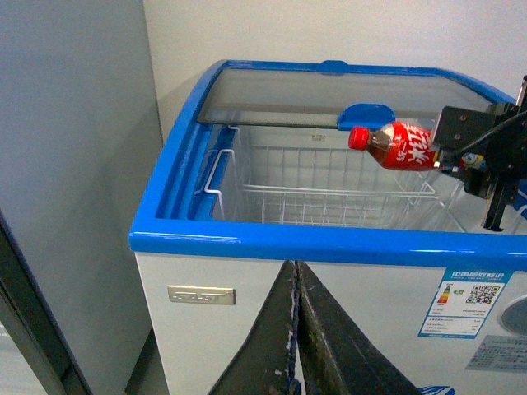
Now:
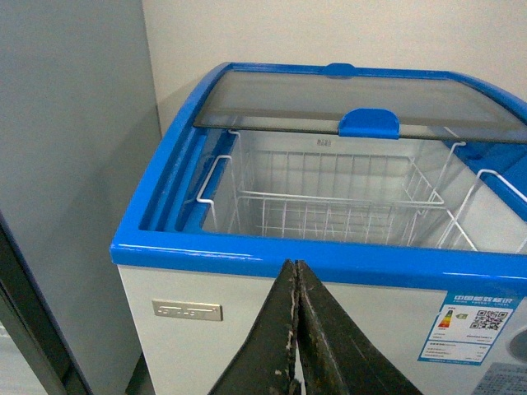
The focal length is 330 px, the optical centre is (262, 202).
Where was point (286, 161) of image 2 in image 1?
[281, 156]
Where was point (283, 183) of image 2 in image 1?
[280, 177]
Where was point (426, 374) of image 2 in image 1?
[426, 350]
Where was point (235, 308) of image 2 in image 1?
[247, 291]
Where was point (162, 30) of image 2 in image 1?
[159, 29]
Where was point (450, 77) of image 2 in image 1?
[439, 74]
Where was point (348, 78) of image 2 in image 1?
[342, 75]
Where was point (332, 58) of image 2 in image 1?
[326, 56]
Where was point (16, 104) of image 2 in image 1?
[24, 103]
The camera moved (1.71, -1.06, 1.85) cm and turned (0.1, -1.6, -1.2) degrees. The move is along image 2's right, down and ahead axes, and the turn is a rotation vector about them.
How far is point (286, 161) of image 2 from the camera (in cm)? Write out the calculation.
In image 1: (281, 156)
Lens distortion: small
With the camera's turn undone = (281, 156) rotated by (-0.1, 1.6, 1.2) degrees = (291, 157)
Disparity in x = 291 - 286 = 5 px, too small to triangulate
Depth by eye ≈ 77.9 cm
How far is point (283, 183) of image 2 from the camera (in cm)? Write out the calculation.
In image 1: (280, 177)
Lens distortion: small
With the camera's turn undone = (280, 177) rotated by (-0.1, 1.6, 1.2) degrees = (290, 178)
Disparity in x = 290 - 283 = 7 px, too small to triangulate
Depth by eye ≈ 81.1 cm
